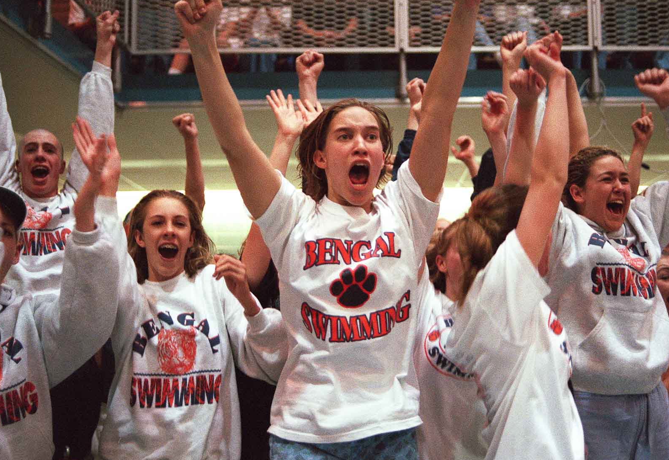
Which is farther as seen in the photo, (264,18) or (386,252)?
(264,18)

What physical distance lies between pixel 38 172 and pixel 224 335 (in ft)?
3.41

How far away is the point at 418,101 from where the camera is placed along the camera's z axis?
255cm

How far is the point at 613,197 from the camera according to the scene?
224cm

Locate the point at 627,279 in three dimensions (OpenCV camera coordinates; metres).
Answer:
(0.84, 0.14, 2.14)

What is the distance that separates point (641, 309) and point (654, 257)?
0.20 metres

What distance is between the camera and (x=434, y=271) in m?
2.33

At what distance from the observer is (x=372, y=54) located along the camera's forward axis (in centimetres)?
544

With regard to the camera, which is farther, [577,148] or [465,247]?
[577,148]

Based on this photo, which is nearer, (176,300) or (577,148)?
(176,300)

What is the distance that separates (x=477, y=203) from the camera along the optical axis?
179 centimetres

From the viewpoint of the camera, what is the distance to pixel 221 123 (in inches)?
63.3

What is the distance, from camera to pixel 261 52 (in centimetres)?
507

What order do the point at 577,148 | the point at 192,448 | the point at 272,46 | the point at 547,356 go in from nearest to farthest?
1. the point at 547,356
2. the point at 192,448
3. the point at 577,148
4. the point at 272,46

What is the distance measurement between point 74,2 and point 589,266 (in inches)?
140

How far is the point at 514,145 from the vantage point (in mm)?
1937

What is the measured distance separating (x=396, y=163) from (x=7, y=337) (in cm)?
124

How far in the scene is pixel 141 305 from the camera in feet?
6.84

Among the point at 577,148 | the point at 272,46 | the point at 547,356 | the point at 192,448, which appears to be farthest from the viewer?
the point at 272,46

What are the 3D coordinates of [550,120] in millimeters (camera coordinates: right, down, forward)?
(500, -252, 1725)

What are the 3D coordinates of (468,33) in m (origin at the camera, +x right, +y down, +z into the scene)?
(0.30, -0.43, 1.64)

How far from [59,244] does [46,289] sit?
16 cm

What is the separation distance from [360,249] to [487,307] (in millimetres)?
309
